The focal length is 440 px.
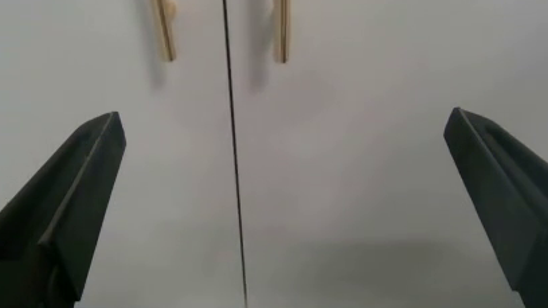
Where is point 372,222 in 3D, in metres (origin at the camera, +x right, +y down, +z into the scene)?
(0.103, 0.071, 0.459)

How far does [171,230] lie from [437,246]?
0.297 meters

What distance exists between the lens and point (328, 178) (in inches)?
15.88

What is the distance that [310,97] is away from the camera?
0.333m

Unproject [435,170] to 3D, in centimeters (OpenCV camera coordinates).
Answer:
(14.7, 1.4, 40.1)

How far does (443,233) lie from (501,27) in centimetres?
25.4

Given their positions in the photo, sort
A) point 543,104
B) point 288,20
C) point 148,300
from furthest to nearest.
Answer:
point 148,300, point 543,104, point 288,20

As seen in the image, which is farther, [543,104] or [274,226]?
[274,226]

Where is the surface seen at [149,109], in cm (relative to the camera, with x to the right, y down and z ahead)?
(-9.8, -3.5, 33.6)

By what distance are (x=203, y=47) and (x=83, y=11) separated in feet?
0.264

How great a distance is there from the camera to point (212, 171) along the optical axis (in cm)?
39.2

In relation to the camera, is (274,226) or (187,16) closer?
(187,16)

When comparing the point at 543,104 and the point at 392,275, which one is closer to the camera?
the point at 543,104

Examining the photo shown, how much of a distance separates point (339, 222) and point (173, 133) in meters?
0.202

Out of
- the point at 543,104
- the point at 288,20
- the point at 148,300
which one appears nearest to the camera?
the point at 288,20

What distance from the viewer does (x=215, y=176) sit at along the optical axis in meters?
0.397

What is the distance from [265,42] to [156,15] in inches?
2.92

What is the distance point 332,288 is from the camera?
0.570m

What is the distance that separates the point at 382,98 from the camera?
0.337 meters

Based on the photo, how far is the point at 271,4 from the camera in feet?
0.908

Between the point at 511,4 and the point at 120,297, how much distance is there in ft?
1.789

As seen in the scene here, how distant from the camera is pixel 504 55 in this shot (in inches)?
12.26

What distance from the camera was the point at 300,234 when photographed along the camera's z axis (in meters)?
0.472
